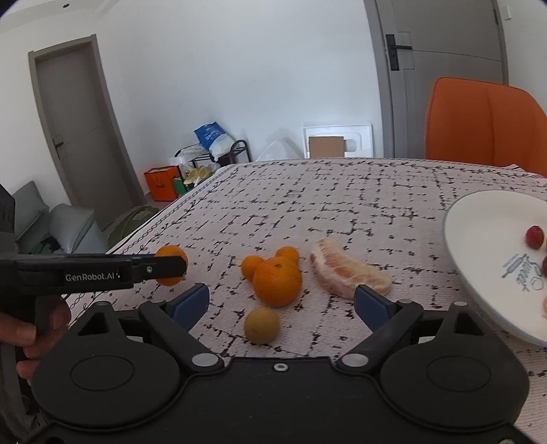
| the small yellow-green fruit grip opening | 2.7 centimetres |
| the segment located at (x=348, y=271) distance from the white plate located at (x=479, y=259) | 13.0 centimetres |
